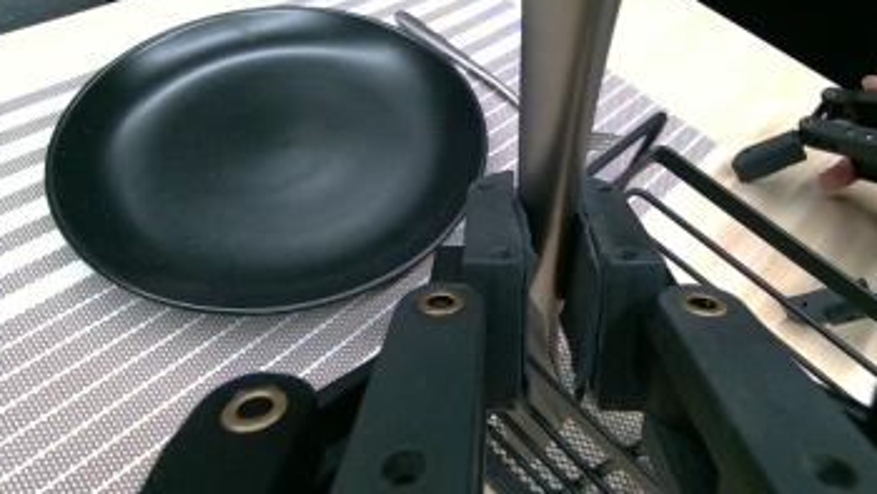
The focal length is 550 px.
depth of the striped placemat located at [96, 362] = 22.3 cm.
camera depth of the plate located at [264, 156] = 29.2 cm.
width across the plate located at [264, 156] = 20.5 cm.
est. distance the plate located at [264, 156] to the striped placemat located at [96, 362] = 12.0 cm.
